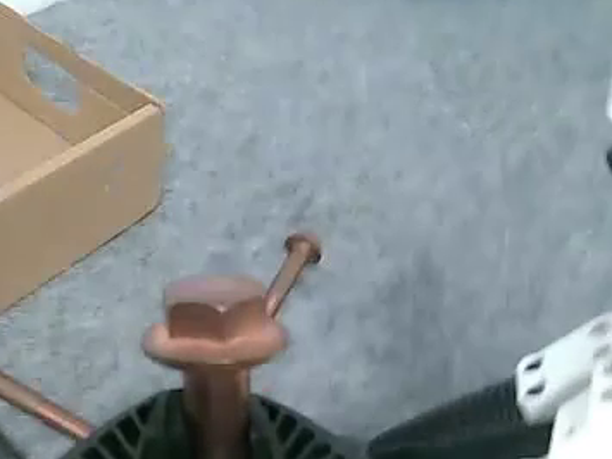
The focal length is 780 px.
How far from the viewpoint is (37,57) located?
516 mm

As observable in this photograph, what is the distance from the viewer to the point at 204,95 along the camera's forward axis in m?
0.511

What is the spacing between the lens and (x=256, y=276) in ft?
1.334

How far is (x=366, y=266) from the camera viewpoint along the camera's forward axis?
0.423 m

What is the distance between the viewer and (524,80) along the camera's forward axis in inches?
22.64

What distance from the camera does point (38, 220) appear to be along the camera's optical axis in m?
0.348

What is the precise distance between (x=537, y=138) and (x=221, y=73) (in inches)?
8.41

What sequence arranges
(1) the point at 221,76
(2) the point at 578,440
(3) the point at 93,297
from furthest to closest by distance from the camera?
1. (1) the point at 221,76
2. (3) the point at 93,297
3. (2) the point at 578,440

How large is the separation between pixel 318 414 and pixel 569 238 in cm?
20.1

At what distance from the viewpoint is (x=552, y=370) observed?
20.1cm

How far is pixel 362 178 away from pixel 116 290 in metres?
0.169

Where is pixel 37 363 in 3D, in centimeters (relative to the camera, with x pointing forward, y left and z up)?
(34.9, 12.4, -6.1)

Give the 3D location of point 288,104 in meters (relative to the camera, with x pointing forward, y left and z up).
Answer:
(0.516, 0.012, 0.082)

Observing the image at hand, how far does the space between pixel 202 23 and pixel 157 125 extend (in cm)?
20.5

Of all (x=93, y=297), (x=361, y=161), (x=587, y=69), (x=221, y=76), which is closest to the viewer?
(x=93, y=297)

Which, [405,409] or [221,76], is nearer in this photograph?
[405,409]

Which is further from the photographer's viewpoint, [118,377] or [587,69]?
[587,69]

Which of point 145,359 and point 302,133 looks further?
point 302,133

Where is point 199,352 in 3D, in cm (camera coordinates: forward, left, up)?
(11.8, 1.6, -1.9)

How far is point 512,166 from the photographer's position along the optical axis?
50.4 cm

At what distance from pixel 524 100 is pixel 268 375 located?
0.301 metres

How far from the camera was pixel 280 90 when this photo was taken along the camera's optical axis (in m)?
0.526

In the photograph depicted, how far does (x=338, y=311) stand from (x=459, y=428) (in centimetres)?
18.8
